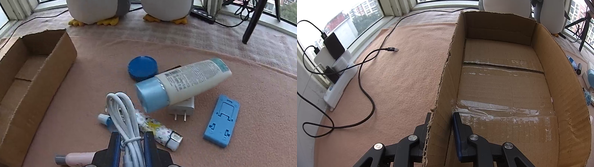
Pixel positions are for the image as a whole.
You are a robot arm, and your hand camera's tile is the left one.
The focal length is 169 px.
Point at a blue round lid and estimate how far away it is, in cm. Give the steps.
Position in the image: (143, 67)
Edge pixels: (128, 73), (156, 62)
Apparent size = √((156 - 128)² + (73 - 62)²) = 30 px
Real size ≈ 5.2 cm
Distance = focal length · real size / apparent size = 169 · 5.2 / 30 = 29.3 cm
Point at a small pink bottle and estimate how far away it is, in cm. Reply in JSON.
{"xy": [76, 158], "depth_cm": 19.8}
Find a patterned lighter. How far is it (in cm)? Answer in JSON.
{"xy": [158, 127], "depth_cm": 21.5}
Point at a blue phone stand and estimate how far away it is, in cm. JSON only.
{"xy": [222, 121], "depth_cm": 20.8}
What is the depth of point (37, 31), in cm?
46.7
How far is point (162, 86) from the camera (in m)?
0.199
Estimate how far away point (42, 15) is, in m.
0.535
